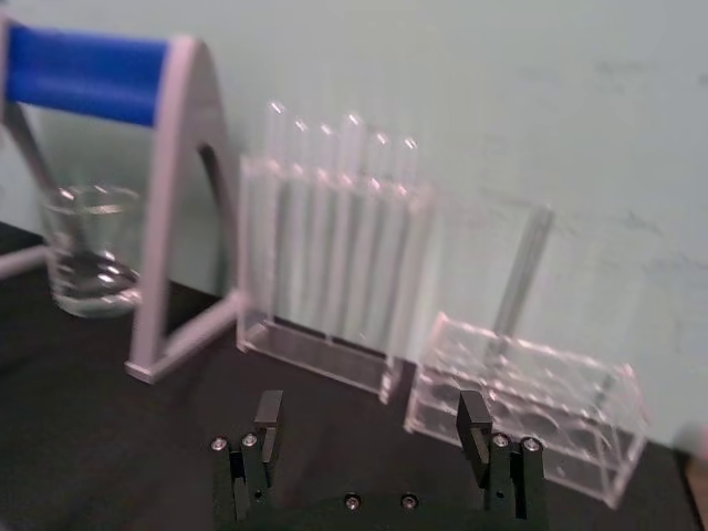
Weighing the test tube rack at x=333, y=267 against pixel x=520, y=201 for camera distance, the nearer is pixel x=520, y=201.
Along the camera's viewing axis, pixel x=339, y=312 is 0.457 metres out.
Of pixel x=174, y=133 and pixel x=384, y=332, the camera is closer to pixel x=174, y=133.
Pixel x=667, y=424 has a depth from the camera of 0.362 metres.
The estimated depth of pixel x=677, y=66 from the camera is 0.286 metres.
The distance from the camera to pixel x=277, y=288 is 0.477 metres.
